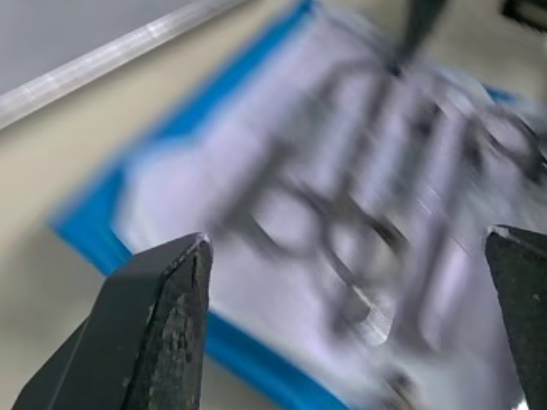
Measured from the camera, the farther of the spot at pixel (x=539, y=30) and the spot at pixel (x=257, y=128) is the spot at pixel (x=539, y=30).
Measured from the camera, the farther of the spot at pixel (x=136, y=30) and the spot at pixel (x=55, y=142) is the spot at pixel (x=136, y=30).
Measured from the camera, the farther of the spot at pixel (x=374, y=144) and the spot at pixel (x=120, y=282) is the spot at pixel (x=374, y=144).
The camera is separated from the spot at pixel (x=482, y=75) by 10 inches.
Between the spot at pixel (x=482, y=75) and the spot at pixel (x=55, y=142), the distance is 7 inches.
